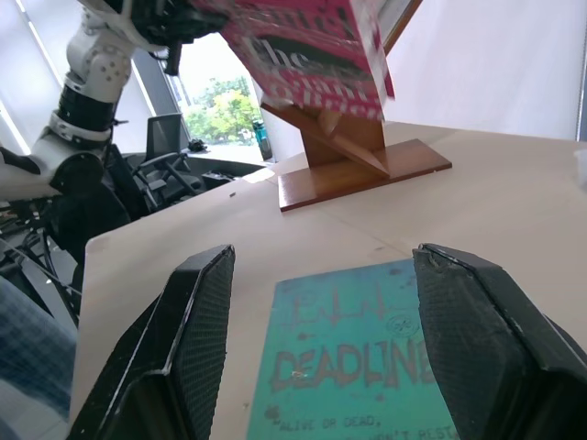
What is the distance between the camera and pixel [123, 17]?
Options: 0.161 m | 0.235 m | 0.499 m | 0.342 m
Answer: 0.342 m
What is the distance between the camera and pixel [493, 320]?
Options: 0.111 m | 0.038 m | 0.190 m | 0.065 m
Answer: 0.065 m
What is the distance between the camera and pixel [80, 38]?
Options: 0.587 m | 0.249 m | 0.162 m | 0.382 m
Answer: 0.382 m
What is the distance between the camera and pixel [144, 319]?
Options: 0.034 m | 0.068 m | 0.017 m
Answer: 0.068 m
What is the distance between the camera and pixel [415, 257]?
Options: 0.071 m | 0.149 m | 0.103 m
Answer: 0.103 m
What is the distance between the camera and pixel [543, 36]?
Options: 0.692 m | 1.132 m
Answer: 0.692 m
